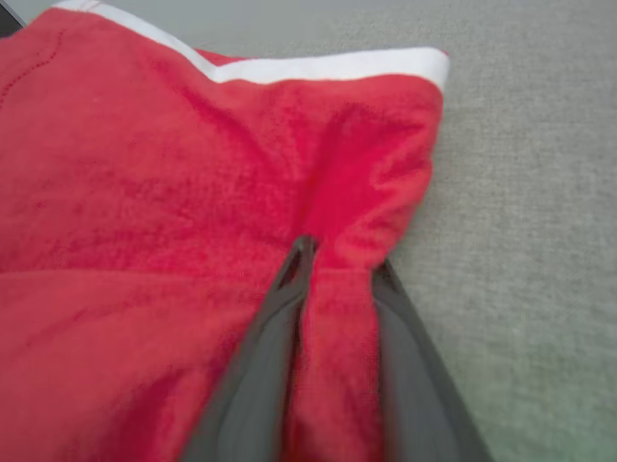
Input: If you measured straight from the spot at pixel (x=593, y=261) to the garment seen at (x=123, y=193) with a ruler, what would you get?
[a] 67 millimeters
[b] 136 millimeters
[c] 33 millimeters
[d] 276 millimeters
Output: b
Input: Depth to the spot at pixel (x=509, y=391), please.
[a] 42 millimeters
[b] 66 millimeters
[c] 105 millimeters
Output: b
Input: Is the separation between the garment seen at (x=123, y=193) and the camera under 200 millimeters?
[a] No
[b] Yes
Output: b
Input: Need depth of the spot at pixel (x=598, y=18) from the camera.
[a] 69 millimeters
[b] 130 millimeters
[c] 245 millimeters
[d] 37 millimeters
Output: b
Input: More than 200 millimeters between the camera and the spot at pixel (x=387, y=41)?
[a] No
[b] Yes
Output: a
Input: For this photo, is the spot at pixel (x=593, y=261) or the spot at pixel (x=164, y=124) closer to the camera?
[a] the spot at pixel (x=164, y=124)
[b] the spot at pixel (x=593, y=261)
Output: b
